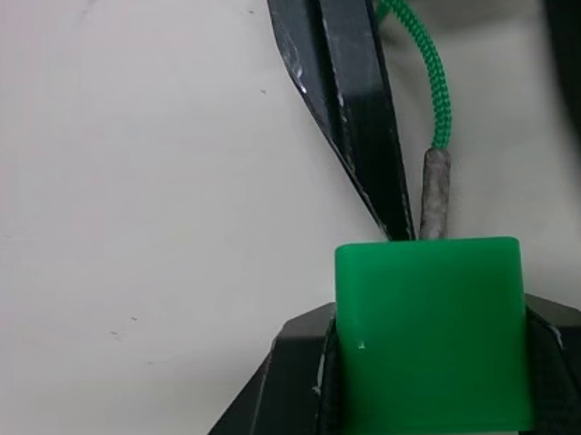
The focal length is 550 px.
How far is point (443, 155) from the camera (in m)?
0.105
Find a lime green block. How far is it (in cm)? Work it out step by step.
Pixel: (430, 311)
Edges: (428, 240), (436, 432)
Size in pixels = √((436 − 428)² + (432 − 240)²) = 192 px
Actual size ≈ 2.8 cm
Depth = focal length × actual size ÷ size in pixels = 550 × 2.8 ÷ 192 = 8.0 cm
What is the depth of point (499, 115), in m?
0.117
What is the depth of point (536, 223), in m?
0.112
